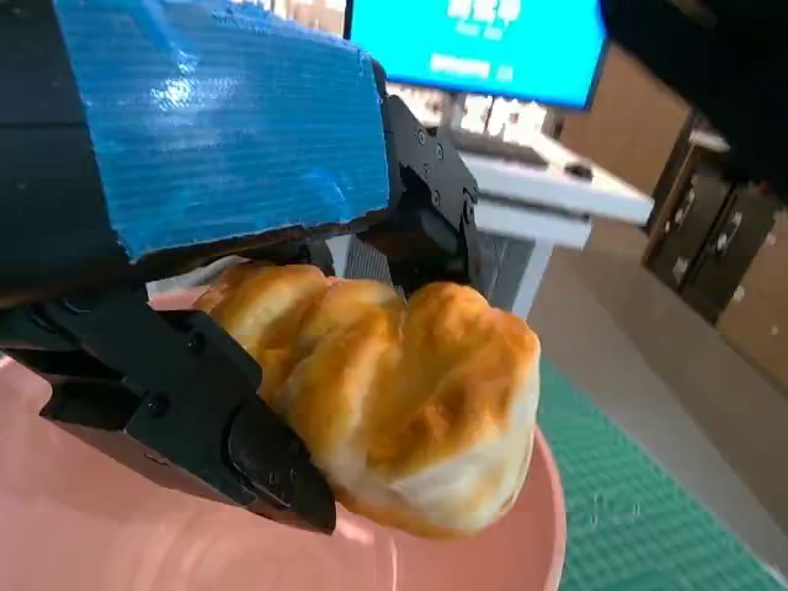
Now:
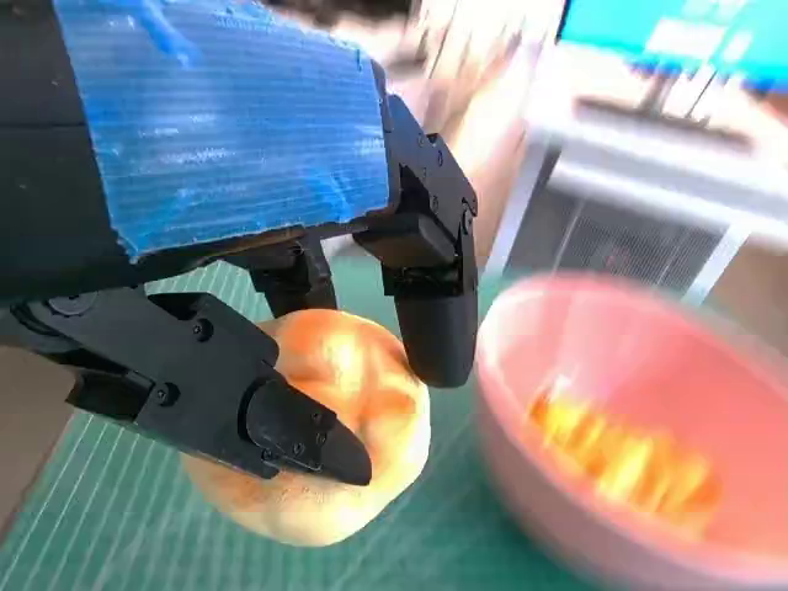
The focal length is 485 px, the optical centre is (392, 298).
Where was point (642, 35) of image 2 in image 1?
[426, 58]
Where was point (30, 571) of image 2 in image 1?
out of view
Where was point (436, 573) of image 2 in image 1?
out of view
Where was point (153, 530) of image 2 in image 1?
out of view
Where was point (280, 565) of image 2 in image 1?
out of view
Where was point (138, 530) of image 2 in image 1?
out of view
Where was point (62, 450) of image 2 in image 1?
out of view
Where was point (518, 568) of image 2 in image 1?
out of view
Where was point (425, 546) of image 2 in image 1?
out of view
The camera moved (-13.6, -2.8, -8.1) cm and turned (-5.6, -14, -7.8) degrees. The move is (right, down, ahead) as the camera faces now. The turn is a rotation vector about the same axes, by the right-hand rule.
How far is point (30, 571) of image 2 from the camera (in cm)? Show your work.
Same point in image 1: out of view, so can't triangulate
Depth ≈ 21.4 cm
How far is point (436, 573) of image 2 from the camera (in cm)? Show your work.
Same point in image 1: out of view, so can't triangulate
Depth ≈ 24.6 cm
